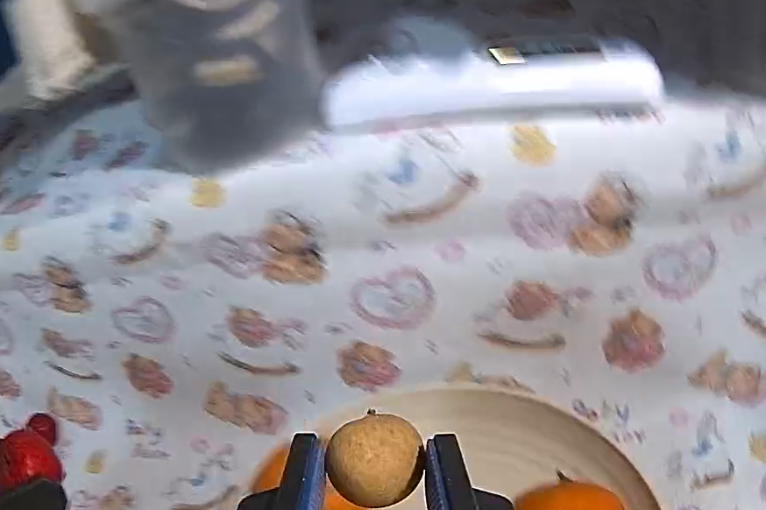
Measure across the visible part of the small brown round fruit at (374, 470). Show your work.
Physical span ~ 2.3 cm
Edges: (374, 411), (374, 507)
Span in the image = 507 - 411 = 96 px
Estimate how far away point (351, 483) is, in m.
0.118
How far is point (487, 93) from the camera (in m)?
0.190
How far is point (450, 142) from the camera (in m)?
0.195
